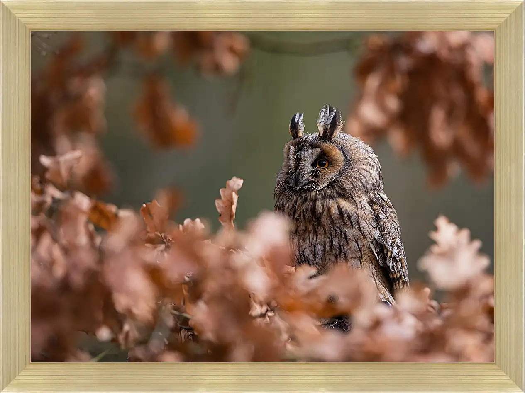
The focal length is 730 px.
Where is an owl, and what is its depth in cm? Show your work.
Pixel: (340, 204)
Edge pixels: (294, 114), (390, 303)
Span in pixels = √((390 - 294)² + (303 - 114)²) = 212 px
Actual span ≈ 27.0 cm
Distance from the camera = focal length × actual span / span in pixels = 730 × 27.0 / 212 = 93.0 cm
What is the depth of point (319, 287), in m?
0.787
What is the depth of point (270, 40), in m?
0.864
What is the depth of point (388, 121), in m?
0.883
